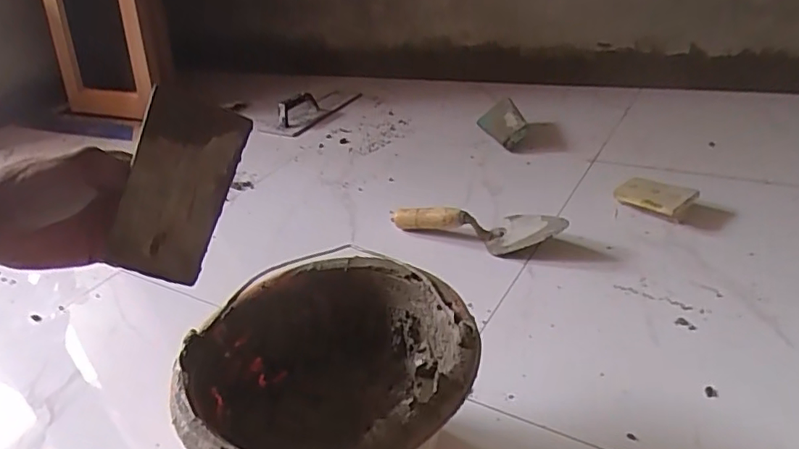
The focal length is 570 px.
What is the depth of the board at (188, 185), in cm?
43.1
